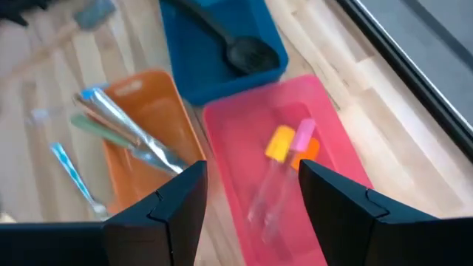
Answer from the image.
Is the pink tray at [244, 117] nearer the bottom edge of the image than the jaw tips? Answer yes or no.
no

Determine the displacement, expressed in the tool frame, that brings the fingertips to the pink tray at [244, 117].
right: 0.4 cm; down: 7.1 cm; forward: 30.6 cm

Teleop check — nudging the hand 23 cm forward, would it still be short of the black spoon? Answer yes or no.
yes

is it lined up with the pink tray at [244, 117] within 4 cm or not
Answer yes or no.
no

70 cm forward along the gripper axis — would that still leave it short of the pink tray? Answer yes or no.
no

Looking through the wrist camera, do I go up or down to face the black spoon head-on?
up

